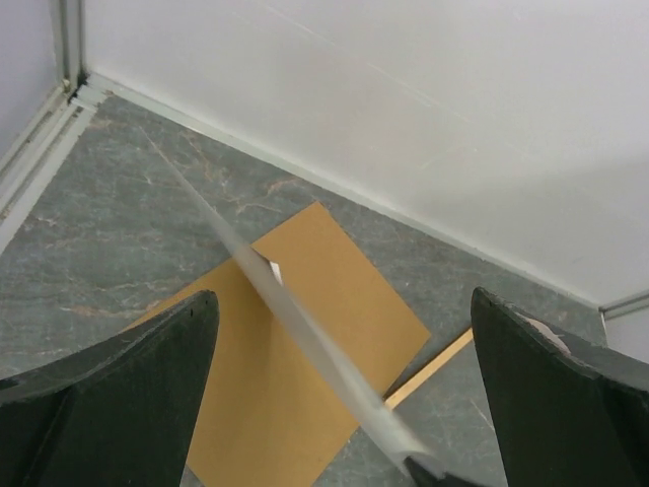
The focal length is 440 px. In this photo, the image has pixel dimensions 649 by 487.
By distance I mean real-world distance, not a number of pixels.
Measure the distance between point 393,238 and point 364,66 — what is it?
315 millimetres

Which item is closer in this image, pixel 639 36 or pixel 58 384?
pixel 58 384

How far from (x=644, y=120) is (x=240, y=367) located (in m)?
0.659

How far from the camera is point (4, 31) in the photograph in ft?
1.629

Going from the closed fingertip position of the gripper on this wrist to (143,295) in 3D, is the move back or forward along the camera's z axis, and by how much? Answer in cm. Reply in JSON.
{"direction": "forward", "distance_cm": 42.8}

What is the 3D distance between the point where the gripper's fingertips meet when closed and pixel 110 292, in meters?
0.498

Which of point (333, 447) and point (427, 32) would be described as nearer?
point (427, 32)

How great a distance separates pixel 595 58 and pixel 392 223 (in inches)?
16.00

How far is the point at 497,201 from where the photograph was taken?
77.9 centimetres

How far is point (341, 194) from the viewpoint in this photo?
31.34 inches

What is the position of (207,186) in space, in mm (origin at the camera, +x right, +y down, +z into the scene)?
(-179, -88, 686)

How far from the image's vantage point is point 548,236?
831 millimetres

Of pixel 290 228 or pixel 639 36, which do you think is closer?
pixel 639 36

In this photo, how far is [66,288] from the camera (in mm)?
544

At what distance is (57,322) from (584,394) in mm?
578

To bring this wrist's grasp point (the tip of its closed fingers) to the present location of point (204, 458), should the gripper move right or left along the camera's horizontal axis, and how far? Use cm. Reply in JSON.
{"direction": "left", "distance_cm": 14.8}

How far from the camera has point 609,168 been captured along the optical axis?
0.673m

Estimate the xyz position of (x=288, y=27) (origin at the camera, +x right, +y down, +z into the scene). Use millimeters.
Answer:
(-47, -285, 582)

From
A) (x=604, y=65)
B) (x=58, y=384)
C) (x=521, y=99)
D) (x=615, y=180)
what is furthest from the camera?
(x=615, y=180)

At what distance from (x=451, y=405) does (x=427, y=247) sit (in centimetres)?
28.7

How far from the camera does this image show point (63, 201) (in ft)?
1.927

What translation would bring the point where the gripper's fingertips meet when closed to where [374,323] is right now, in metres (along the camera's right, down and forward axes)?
(0.075, 0.109, 0.555)

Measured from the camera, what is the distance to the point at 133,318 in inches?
22.08

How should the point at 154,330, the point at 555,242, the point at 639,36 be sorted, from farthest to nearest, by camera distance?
the point at 555,242, the point at 639,36, the point at 154,330

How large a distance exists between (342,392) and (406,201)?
1.230ft

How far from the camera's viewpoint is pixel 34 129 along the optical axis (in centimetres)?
62.4

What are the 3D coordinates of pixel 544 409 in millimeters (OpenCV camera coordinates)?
(48, 36, 92)
